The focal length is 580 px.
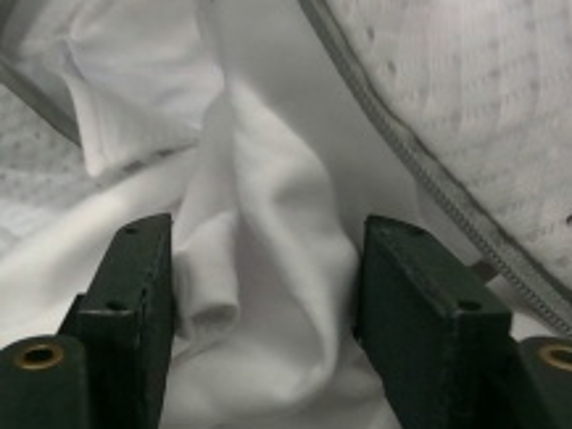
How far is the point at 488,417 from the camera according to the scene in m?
0.075

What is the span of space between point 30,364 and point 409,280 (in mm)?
51

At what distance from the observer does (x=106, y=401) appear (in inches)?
2.79

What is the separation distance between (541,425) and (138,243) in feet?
0.197

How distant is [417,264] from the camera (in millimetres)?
85

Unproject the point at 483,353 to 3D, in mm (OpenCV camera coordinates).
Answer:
(24, 17, 74)

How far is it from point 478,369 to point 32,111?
162 millimetres

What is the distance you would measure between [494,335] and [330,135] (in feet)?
0.135

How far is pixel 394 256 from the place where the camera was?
8.8cm

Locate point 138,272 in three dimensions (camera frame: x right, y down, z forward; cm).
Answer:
(-2.1, 0.8, 8.1)

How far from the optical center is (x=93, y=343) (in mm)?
70

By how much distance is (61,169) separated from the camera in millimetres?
192

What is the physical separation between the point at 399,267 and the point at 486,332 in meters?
0.016

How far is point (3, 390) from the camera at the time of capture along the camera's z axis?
5.9 cm

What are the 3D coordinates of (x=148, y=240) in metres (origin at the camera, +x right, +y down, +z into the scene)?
(-0.022, 0.004, 0.092)

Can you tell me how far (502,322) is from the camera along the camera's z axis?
7.3 cm

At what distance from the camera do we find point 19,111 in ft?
0.600

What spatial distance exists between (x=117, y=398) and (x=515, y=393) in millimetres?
48
